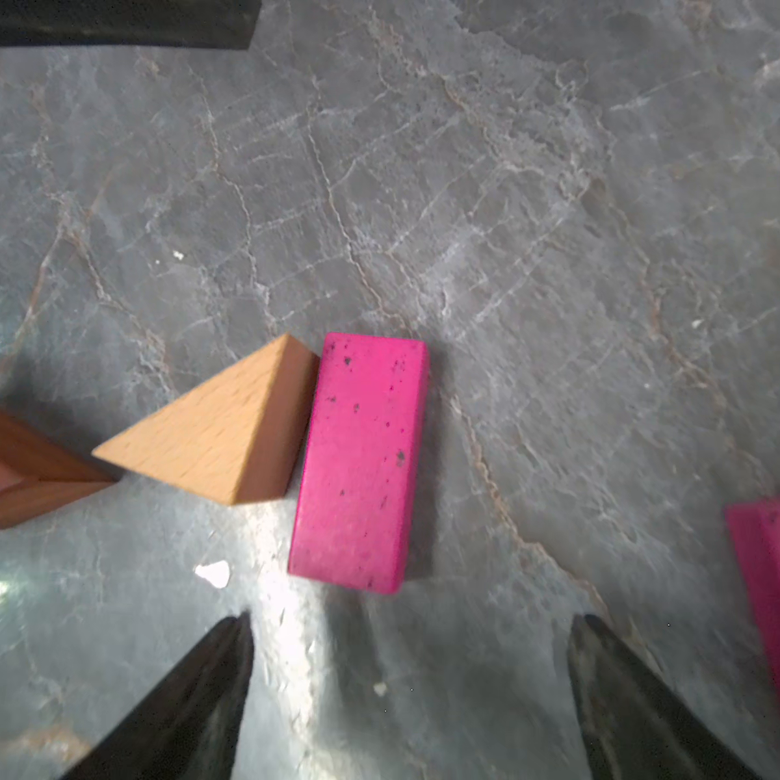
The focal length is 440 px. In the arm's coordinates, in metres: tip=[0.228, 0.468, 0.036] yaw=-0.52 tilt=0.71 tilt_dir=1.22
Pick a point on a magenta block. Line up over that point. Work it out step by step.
Magenta block: pixel (355, 502)
Where the gripper would land: (425, 611)
Offset right in the image ≈ -0.016 m
Offset up in the image ≈ 0.026 m
Image right, in the arm's axes = (cos(yaw), sin(yaw)) = (cos(-0.52), sin(-0.52)) = (0.868, -0.497)
Image up, in the arm's axes = (-sin(yaw), cos(yaw)) = (0.497, 0.868)
Move = offset right · image right + offset up · image up = -0.016 · (0.868, -0.497) + 0.026 · (0.497, 0.868) = (-0.001, 0.031) m
New position = tip + move = (0.228, 0.468) + (-0.001, 0.031) = (0.227, 0.499) m
Distance to move = √((-0.001)² + 0.031²) = 0.031 m
Already lined up (within 0.02 m)? 0.031 ≥ 0.02, so no
